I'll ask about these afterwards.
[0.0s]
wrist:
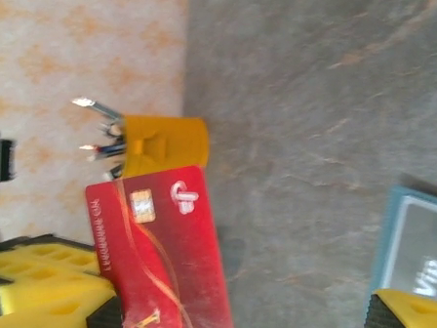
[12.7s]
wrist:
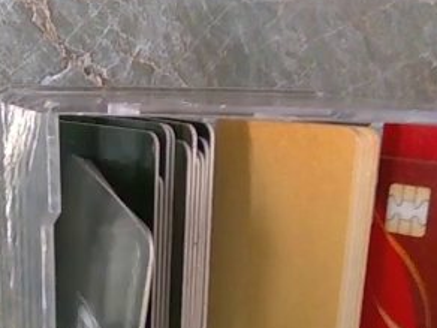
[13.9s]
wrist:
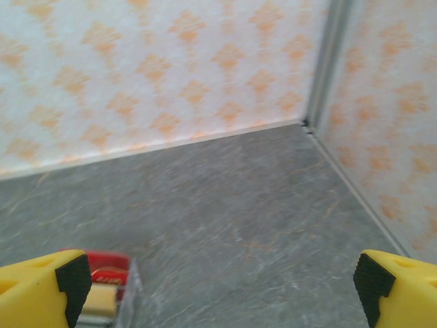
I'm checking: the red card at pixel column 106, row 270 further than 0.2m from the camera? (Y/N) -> Y.
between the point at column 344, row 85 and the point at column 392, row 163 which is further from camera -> point at column 344, row 85
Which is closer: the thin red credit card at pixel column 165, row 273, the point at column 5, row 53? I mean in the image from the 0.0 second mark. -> thin red credit card at pixel column 165, row 273
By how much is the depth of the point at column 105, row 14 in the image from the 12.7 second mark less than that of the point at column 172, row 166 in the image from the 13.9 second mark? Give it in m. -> 0.368
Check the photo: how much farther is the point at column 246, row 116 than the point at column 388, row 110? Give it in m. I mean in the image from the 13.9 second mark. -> 0.178
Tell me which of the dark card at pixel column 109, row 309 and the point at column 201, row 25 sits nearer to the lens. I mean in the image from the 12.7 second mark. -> dark card at pixel column 109, row 309
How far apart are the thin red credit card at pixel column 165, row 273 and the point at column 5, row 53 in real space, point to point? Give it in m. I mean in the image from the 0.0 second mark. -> 0.579
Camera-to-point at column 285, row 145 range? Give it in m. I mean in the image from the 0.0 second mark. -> 0.378
